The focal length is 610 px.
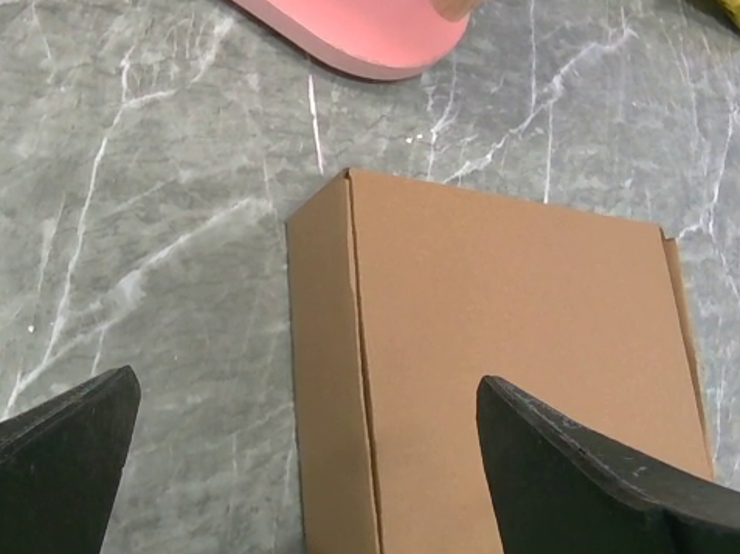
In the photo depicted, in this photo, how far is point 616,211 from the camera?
0.513 m

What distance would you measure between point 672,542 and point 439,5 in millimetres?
390

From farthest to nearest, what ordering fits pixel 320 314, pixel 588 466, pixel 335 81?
pixel 335 81 → pixel 320 314 → pixel 588 466

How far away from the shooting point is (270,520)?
0.957 feet

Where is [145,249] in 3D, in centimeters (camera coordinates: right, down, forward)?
(-11.0, -1.4, 29.0)

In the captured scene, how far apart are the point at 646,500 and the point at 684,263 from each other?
537 millimetres

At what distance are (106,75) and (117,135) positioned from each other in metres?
0.032

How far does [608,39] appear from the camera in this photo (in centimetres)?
56.8

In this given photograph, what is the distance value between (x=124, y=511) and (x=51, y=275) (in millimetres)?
110

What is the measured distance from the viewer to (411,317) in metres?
0.286

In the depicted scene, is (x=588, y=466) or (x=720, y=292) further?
(x=720, y=292)

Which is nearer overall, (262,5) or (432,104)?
(262,5)

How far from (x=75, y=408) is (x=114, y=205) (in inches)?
7.85

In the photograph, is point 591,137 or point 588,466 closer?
point 588,466

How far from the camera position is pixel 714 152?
628mm

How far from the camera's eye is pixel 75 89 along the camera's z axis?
0.951 ft

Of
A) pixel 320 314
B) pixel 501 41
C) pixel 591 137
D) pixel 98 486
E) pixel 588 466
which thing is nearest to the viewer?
pixel 588 466

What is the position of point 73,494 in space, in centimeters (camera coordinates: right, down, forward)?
(-5.5, 4.1, 10.7)

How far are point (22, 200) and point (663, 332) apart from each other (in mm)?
372

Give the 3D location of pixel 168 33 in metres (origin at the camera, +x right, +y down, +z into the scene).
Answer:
(-0.108, -0.130, 0.325)

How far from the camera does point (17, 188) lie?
0.868 feet

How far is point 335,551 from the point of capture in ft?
0.889

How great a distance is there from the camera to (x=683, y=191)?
57.7 centimetres
